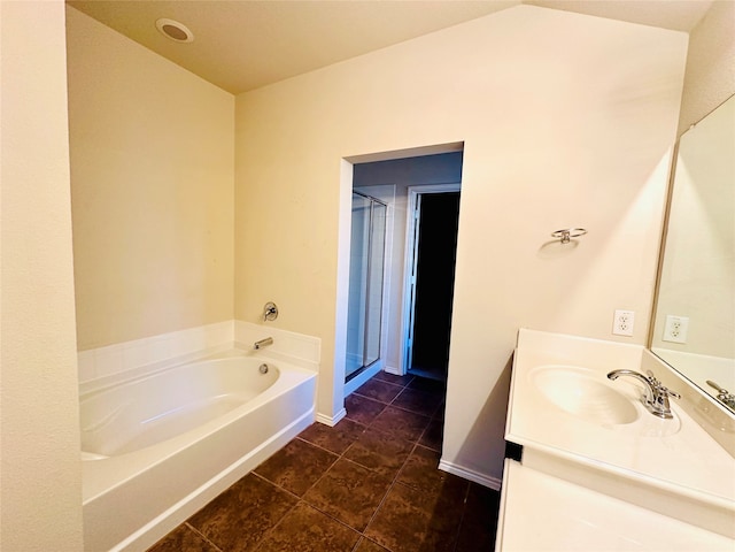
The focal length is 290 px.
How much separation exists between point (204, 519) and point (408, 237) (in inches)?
99.7

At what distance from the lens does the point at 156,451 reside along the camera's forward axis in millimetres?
1347

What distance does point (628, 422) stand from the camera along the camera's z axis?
1070mm

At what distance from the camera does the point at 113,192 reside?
5.99ft

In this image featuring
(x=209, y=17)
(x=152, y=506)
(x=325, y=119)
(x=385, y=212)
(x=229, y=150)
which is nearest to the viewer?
(x=152, y=506)

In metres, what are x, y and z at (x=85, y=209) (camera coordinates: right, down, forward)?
(-1.66, -0.39, 1.72)

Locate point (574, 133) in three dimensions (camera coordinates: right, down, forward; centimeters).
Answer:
(100, -69, 141)

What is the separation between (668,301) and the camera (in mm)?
1247

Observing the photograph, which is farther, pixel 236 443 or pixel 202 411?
pixel 202 411

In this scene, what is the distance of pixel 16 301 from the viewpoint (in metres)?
0.62

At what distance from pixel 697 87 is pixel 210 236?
2.92 metres

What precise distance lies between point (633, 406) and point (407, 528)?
3.76ft

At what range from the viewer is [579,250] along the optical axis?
1.44m

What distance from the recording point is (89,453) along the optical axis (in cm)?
159

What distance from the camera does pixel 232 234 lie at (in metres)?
2.56

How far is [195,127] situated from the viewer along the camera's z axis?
2.22 m

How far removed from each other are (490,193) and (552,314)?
2.34 ft

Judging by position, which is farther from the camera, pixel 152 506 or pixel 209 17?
pixel 209 17

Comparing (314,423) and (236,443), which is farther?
(314,423)

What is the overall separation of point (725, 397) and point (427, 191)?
7.86 feet

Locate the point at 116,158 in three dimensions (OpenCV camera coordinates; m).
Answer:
(-1.57, -0.74, 1.83)

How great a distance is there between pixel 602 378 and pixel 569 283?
17.8 inches

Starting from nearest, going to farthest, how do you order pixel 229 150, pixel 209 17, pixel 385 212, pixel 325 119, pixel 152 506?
pixel 152 506
pixel 209 17
pixel 325 119
pixel 229 150
pixel 385 212
